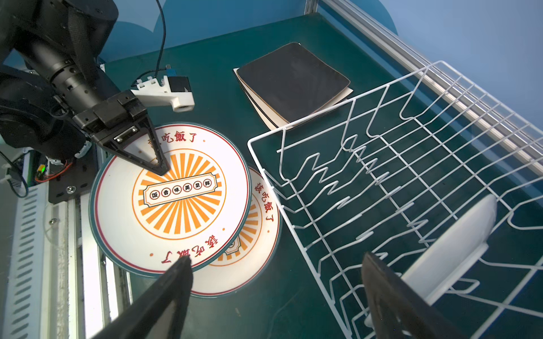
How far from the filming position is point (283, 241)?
0.32 meters

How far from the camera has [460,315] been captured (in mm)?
280

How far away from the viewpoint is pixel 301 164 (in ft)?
1.25

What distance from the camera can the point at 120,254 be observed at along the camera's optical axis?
0.21 meters

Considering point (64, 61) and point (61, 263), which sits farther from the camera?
point (61, 263)

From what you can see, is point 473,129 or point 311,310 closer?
point 311,310

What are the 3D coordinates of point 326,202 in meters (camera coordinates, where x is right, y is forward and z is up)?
(0.097, 0.343, -0.081)

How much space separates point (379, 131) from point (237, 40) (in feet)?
1.58

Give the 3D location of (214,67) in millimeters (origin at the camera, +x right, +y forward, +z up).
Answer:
(-161, 523, 224)

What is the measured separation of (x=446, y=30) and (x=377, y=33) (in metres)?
0.14

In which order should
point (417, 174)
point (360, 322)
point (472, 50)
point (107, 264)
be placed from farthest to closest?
point (472, 50)
point (417, 174)
point (107, 264)
point (360, 322)

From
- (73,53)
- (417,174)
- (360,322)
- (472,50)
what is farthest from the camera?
(472,50)

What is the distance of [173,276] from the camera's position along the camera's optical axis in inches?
3.12

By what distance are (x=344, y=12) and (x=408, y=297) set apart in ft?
2.29

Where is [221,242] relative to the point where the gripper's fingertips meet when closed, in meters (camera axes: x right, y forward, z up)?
(-0.061, 0.134, -0.048)

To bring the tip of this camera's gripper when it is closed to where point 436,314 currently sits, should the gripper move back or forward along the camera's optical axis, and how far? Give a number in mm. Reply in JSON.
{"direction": "back", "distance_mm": 36}

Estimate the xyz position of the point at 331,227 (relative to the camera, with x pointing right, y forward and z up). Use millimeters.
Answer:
(100, 326, -116)

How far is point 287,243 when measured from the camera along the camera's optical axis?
1.031 ft

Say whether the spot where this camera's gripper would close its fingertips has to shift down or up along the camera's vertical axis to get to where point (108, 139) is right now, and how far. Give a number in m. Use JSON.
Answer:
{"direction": "up", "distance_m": 0.067}

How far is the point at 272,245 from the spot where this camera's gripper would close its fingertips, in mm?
208

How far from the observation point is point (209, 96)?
0.47 metres

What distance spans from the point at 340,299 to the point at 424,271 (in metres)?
0.16

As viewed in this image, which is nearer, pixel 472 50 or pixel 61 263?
pixel 61 263

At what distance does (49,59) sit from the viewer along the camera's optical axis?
21.2 centimetres

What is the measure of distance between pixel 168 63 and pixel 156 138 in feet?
1.23

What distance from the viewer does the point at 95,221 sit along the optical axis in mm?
216

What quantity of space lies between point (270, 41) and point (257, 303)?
624 mm
